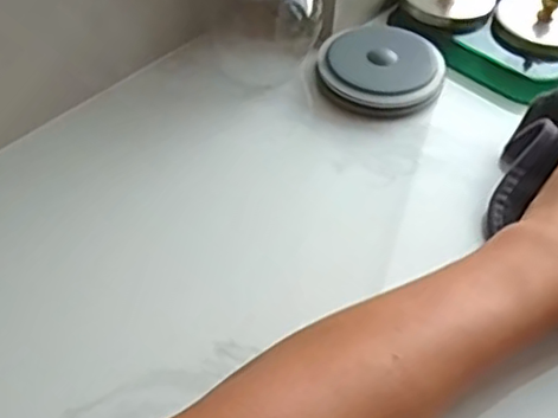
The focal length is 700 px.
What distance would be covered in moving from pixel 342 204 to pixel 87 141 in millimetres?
181

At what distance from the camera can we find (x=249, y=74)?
0.503m

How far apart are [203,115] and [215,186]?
0.054 meters

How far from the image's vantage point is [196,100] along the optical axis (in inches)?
19.41

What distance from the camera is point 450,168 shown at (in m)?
0.460

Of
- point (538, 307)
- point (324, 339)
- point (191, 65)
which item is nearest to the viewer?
point (324, 339)

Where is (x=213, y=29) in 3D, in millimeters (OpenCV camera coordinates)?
(-49, -135, 515)

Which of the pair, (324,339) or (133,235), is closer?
(324,339)

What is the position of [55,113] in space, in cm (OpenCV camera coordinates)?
(-15.9, -6.8, 48.1)

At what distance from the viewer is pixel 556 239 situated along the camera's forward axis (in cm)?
37.0

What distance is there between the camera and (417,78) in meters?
0.492

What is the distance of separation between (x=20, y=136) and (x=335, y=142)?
0.711ft

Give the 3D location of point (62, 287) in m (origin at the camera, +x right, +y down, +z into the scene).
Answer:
(-0.148, 0.053, 0.464)

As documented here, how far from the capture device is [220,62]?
507 mm

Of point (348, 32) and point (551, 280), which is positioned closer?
point (551, 280)

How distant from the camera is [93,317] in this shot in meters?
0.468

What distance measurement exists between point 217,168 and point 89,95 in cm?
11.0

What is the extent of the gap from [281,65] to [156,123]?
0.101 m

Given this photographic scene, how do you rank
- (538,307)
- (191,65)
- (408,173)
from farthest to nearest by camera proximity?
(191,65) > (408,173) > (538,307)

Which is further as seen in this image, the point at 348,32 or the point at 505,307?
the point at 348,32

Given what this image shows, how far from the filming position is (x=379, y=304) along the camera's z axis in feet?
1.092

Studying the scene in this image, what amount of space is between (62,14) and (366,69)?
0.701ft

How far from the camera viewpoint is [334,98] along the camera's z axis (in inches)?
19.39
